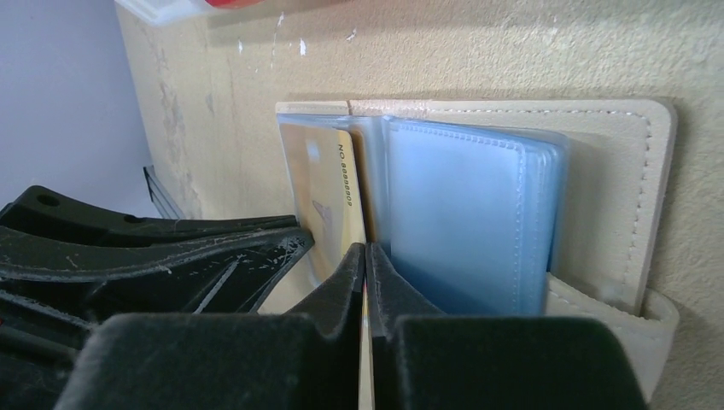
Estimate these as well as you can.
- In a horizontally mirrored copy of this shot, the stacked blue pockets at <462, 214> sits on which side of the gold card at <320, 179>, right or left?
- Left.
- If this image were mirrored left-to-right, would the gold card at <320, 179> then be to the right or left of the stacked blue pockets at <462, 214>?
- Right.
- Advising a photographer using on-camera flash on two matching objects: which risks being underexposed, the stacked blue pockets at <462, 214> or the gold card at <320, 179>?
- The gold card.
